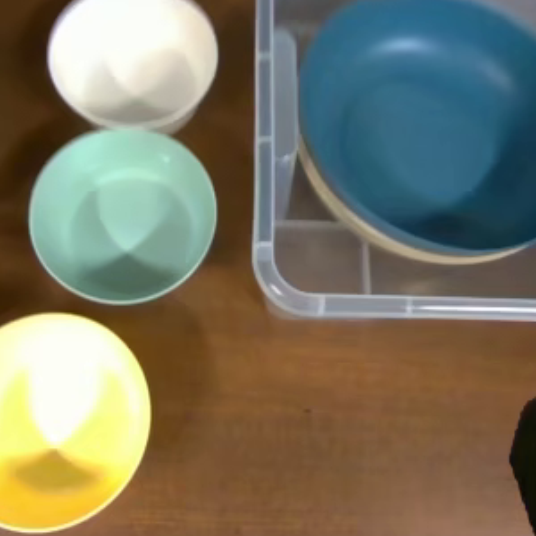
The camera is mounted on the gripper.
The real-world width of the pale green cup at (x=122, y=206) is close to 11.9 cm.
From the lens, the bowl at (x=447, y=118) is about 43.4 cm away.
